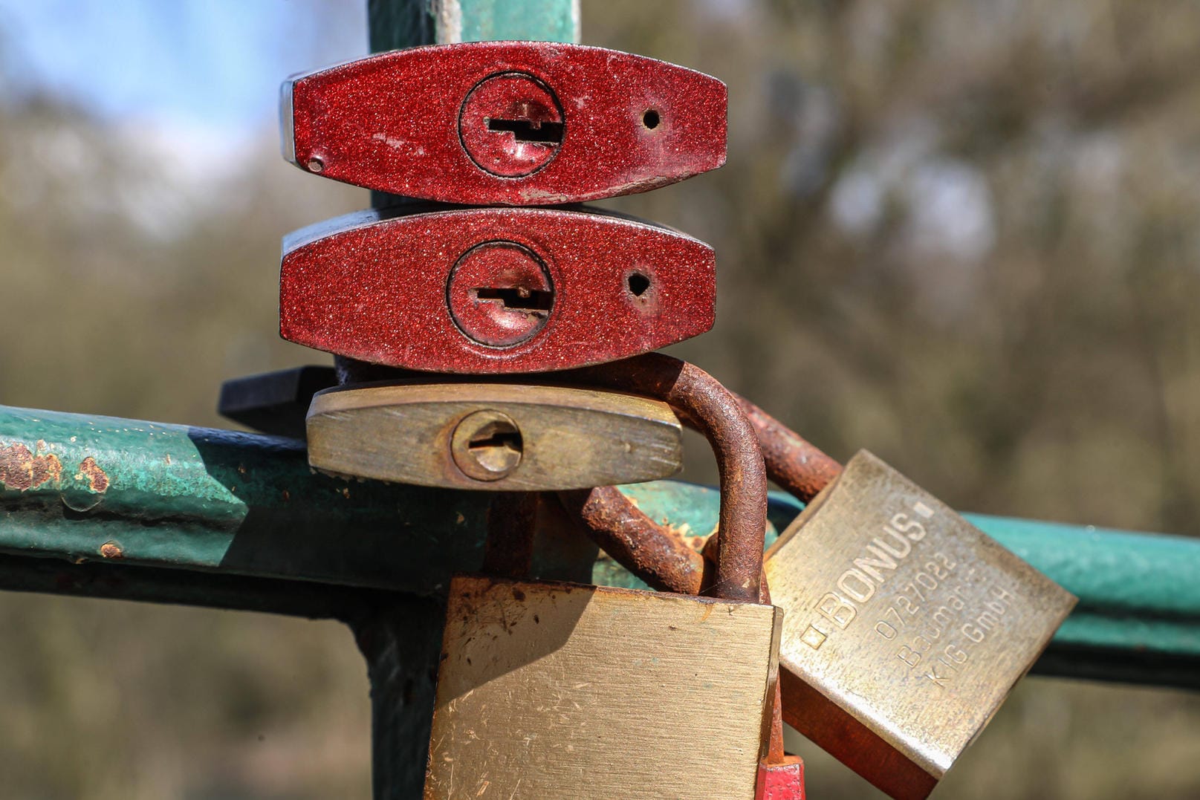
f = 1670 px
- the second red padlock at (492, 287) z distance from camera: 18 cm
